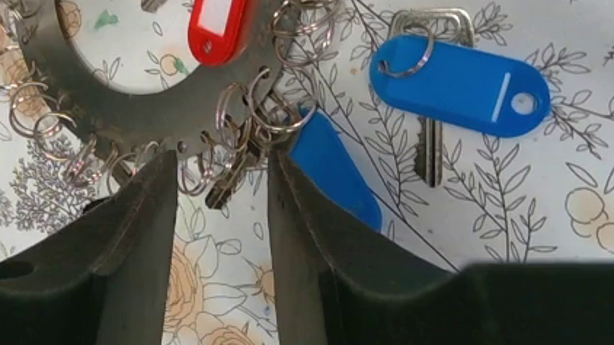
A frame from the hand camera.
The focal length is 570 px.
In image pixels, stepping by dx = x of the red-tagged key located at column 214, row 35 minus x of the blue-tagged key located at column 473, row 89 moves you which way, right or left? left
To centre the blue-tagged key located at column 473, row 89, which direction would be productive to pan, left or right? right
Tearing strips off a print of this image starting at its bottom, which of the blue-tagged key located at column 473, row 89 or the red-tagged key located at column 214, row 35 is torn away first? the blue-tagged key
